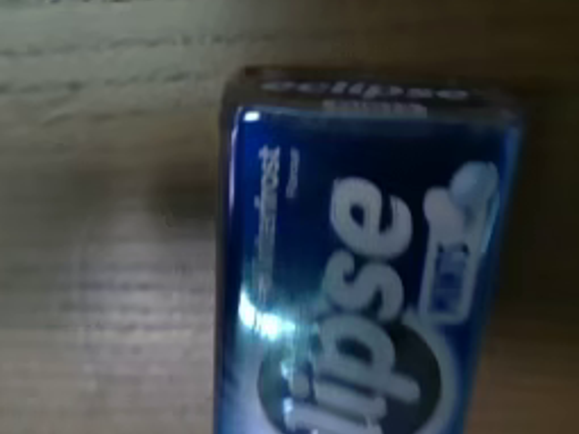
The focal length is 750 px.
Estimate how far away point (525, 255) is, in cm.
12.1
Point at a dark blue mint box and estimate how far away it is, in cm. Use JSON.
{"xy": [368, 157], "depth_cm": 9.3}
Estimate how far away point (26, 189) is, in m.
0.120
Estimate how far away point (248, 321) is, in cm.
10.3
